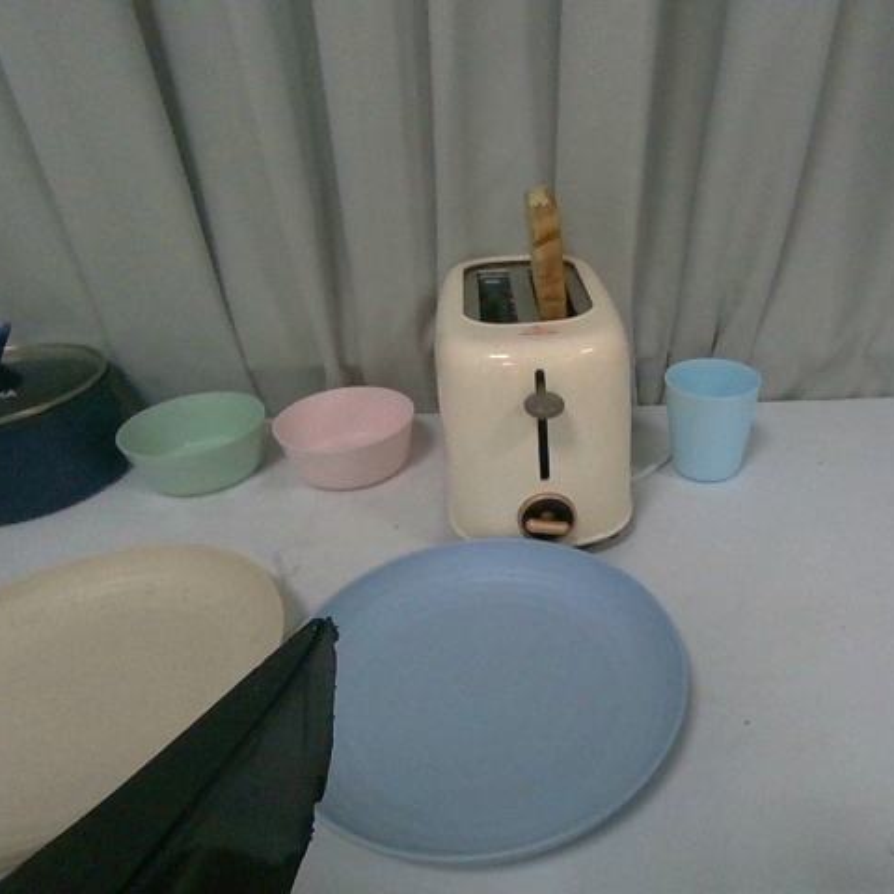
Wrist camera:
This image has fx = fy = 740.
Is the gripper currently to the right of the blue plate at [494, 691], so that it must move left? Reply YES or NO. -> YES.
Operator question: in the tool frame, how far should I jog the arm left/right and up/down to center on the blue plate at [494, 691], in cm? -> Left by 4.0 centimeters, then down by 26.1 centimeters.
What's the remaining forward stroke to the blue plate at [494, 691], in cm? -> ~22.5 centimeters.
